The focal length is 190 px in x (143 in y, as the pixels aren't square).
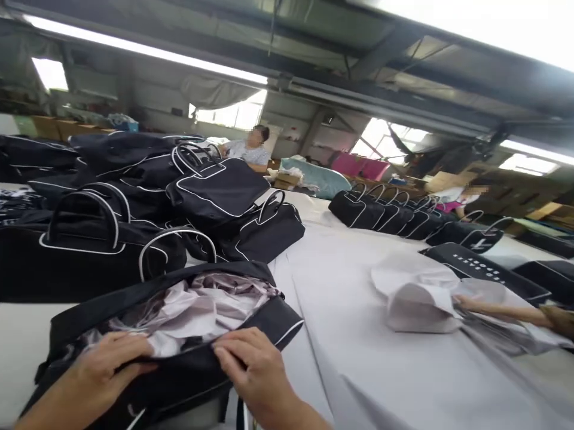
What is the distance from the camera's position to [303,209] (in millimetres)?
1764

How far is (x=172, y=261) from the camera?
58.5 centimetres

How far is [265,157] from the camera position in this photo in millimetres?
1755

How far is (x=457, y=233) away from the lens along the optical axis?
5.447 feet

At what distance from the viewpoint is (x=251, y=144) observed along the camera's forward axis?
5.418ft

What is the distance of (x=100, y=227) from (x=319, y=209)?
5.151 feet

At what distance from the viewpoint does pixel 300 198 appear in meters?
2.03

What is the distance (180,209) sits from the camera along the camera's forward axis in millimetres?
612

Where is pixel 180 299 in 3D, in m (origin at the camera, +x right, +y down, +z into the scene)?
(-0.195, 0.204, 0.320)

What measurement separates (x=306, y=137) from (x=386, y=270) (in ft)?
26.27

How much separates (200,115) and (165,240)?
7.59 m

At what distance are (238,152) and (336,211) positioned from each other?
1.09 m

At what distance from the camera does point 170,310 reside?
29.4 centimetres

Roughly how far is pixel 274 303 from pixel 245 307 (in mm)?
65

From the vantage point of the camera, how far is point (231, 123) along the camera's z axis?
6313 mm

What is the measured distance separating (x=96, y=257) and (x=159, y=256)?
0.789 feet

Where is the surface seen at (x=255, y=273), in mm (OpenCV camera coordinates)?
(-74, 178, 428)

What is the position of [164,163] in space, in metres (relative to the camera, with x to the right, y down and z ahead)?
(-0.482, -0.270, 0.672)
